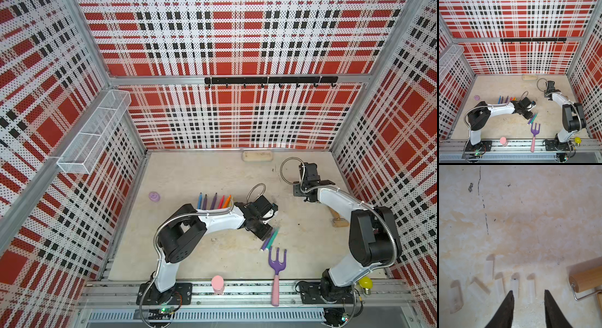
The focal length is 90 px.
TCP to the wooden roller at (596, 276) along tool axis: 0.06 metres.
sideways offset of the wooden roller at (596, 276) from fingertips: 0.12 metres right.
